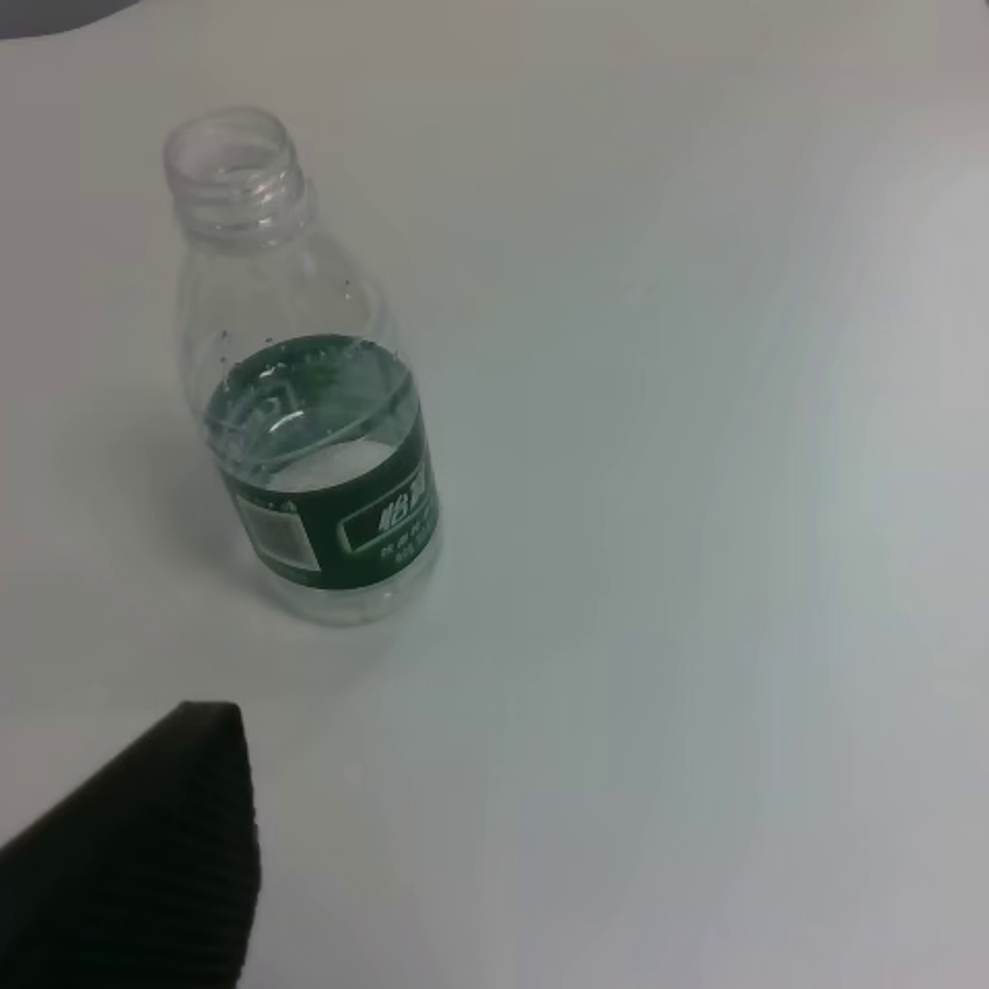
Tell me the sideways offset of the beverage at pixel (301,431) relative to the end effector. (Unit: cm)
left: 8.3 centimetres
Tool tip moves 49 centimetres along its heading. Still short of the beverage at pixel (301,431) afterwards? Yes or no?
no
